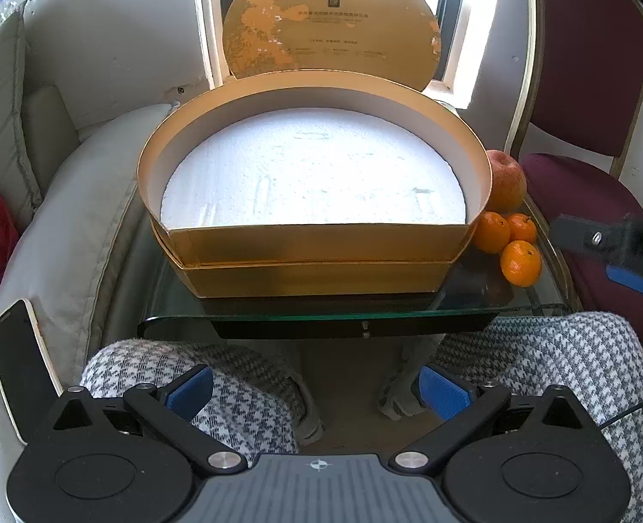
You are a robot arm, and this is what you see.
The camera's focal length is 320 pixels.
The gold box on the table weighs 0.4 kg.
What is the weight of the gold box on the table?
0.4 kg
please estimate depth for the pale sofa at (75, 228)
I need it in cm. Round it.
It's roughly 32 cm from the lens.
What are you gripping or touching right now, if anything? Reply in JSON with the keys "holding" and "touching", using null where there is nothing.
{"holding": null, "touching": null}
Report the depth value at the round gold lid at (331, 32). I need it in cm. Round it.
It's roughly 42 cm from the lens.
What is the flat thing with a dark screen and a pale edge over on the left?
It looks like a phone resting by the sofa.
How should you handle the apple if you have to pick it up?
Grip it gently around its sides so that you don't bruise it or knock the fruit beside it off the table.
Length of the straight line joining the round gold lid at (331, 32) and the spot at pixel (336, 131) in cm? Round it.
It's about 20 cm.
